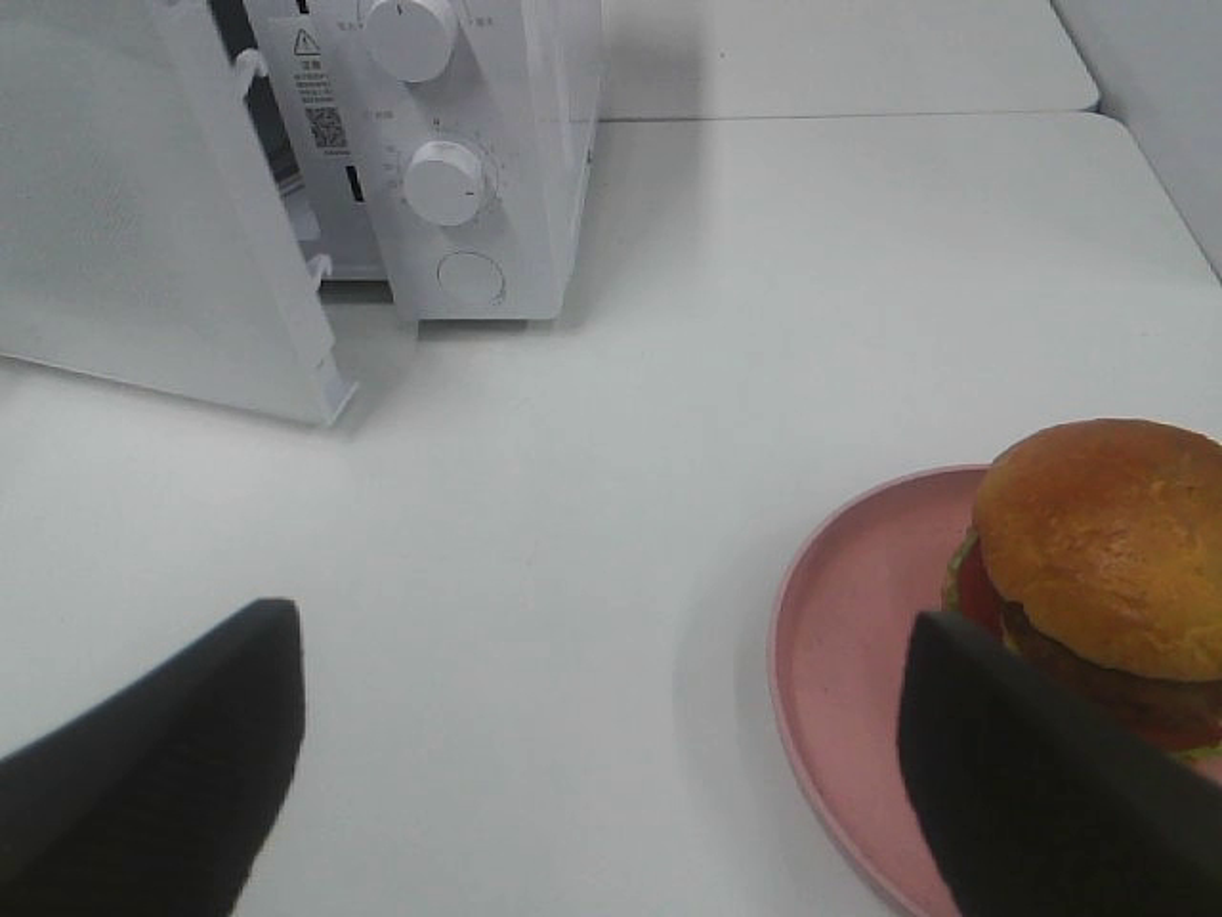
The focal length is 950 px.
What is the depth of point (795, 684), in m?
0.356
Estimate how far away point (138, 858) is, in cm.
7.8
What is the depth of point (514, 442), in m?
0.472
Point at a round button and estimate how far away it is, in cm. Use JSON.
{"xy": [468, 276], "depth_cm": 50.9}
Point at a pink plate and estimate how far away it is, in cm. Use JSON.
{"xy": [867, 572], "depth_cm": 38.9}
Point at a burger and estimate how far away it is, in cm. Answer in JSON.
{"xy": [1089, 562], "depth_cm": 26.9}
